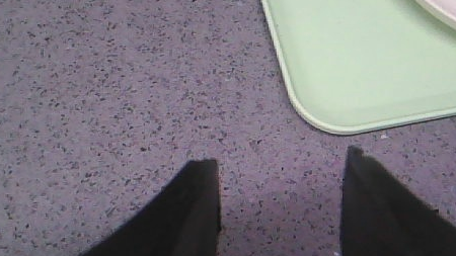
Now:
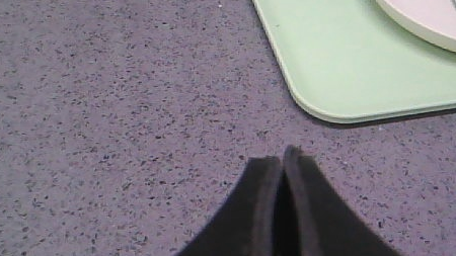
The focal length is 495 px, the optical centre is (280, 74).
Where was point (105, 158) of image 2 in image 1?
[87, 176]
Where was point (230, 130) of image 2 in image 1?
[221, 138]
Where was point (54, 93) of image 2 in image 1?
[29, 92]
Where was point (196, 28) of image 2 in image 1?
[185, 0]
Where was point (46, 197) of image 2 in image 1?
[26, 226]
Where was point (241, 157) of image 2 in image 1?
[232, 173]
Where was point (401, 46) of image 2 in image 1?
[416, 24]
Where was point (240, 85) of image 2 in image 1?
[233, 79]
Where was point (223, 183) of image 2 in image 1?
hidden
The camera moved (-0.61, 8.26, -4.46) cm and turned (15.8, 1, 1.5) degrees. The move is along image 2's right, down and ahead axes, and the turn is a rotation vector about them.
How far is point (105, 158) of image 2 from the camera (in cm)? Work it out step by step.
Match in image 1: (87, 176)
Lens distortion: small
Without the rotation = (87, 176) rotated by (-15.8, -1, -1.5) degrees = (61, 339)
Disparity in y = 339 - 158 = 181 px
Pixels from centre = 339 - 74 = 265 px
Depth = (focal length * move down - pixels from centre * move ahead) / disparity = (495 * 8.26 - 265 * (-4.46)) / 181 = (4088.7 - (-1181.9)) / 181 = 5270.6 / 181 = 29.1 cm
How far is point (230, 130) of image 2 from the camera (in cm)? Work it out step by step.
Match in image 1: (221, 138)
Lens distortion: small
Without the rotation = (221, 138) rotated by (-15.8, -1, -1.5) degrees = (211, 288)
Disparity in y = 288 - 130 = 158 px
Pixels from centre = 288 - 74 = 214 px
Depth = (focal length * move down - pixels from centre * move ahead) / disparity = (495 * 8.26 - 214 * (-4.46)) / 158 = (4088.7 - (-954.44)) / 158 = 5043.14 / 158 = 31.9 cm
